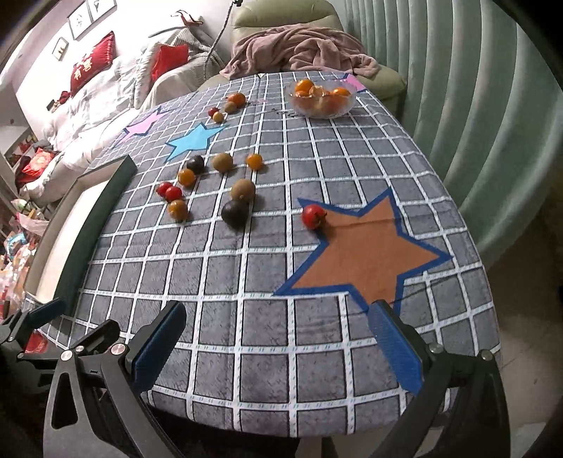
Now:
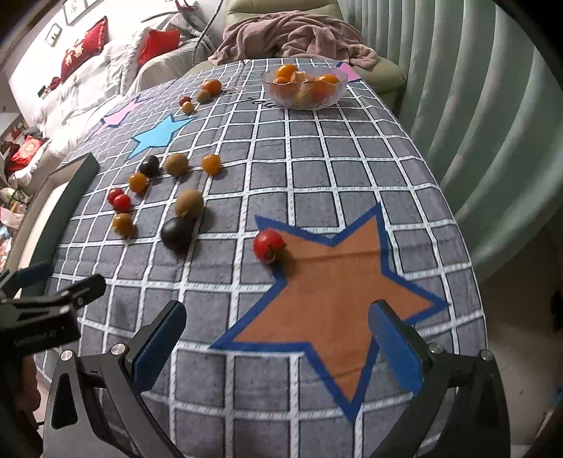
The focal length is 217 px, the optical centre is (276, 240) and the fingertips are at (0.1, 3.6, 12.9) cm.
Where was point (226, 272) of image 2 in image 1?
[280, 239]
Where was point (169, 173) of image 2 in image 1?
[216, 169]
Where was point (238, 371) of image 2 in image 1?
[298, 312]
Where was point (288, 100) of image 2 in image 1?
[309, 111]
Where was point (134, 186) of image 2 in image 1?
[183, 180]
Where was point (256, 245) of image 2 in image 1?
[304, 216]
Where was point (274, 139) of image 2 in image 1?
[302, 143]
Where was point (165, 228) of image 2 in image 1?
[226, 208]
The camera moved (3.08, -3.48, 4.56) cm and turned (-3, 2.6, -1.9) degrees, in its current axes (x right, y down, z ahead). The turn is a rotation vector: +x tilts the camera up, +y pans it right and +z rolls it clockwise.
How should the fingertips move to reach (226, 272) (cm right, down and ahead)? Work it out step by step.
Match in image 1: (280, 239)
Lens distortion: small
Corrected for the turn = (280, 239) rotated by (3, -2.6, 1.9) degrees = (270, 228)
Disparity in x = 270 − 226 = 44 px
Pixels from centre = 270 − 276 = -6 px
Depth = (focal length × move right − pixels from centre × move ahead) / disparity = (217 × 3.08 − (-6) × 4.56) / 44 = (668.36 − (-27.36)) / 44 = 695.72 / 44 = 15.8 cm
Right of the camera ≈ -3.8 cm
Down from the camera ≈ 2.4 cm
From the fingertips = (right, down, depth) − fingertips = (-3.8, 2.4, 15.8) − (0.1, 3.6, 12.9) = (-3.9, -1.2, 2.9) cm
Is that point where the fingertips would close? no
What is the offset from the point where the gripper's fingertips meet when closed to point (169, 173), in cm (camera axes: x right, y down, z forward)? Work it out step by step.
Match in image 1: (216, 169)
Lens distortion: too large to triangulate
Depth by eye ≈ 20.2 cm
Right of the camera ≈ -11.3 cm
Down from the camera ≈ -7.2 cm
From the fingertips = (right, down, depth) − fingertips = (-11.3, -7.2, 20.2) − (0.1, 3.6, 12.9) = (-11.4, -10.8, 7.3) cm
Is that point where the fingertips would close? no
